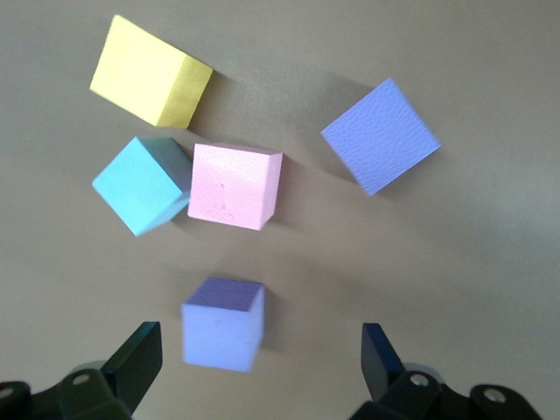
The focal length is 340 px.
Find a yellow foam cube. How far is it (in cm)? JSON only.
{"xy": [150, 73], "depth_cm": 25.7}
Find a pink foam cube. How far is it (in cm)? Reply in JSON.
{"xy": [235, 185], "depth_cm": 26.2}
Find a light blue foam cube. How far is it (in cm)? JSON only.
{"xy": [139, 185], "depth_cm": 27.6}
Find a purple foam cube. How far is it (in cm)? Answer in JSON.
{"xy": [222, 322], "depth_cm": 29.0}
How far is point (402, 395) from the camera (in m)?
0.097
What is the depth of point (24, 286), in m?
0.392
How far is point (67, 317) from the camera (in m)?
0.391
